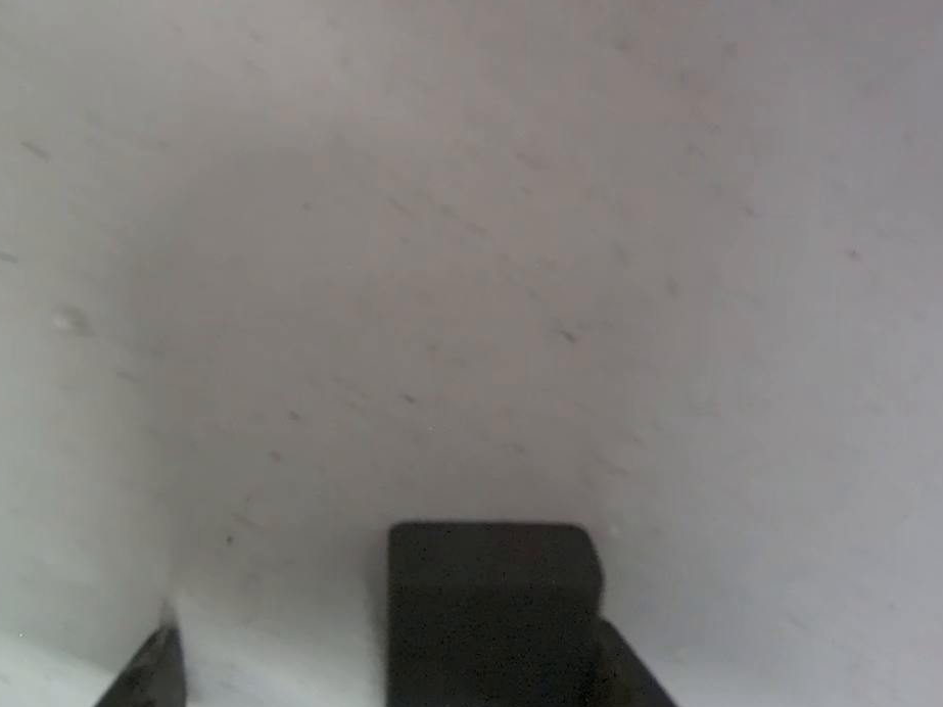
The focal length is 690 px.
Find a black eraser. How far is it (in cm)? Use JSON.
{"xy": [492, 586], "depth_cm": 7.9}
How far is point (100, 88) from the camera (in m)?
0.068
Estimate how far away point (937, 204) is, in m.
0.072
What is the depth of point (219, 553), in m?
0.090
